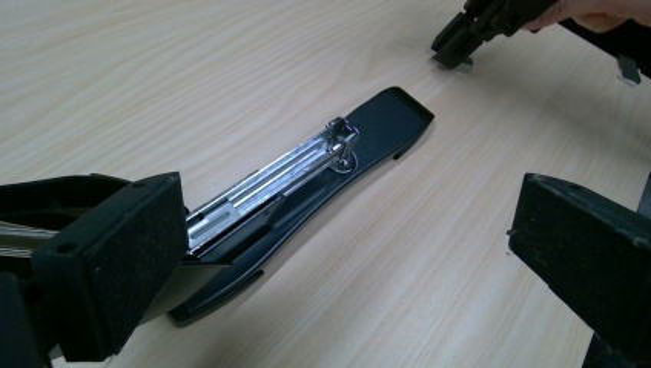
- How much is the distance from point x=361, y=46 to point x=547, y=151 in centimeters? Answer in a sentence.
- My estimate is 19.5 cm.
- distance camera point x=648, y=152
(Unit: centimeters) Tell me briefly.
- Close to 32.5 cm.
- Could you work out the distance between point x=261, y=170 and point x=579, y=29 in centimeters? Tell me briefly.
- Approximately 47.8 cm.
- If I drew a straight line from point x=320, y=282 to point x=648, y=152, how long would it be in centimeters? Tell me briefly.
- Estimated: 35.7 cm.
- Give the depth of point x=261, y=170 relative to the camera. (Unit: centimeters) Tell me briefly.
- Roughly 18.3 cm from the viewpoint.
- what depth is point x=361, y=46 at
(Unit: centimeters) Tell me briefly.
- 32.1 cm or so.
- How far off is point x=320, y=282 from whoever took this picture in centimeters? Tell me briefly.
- 19.8 cm or so.
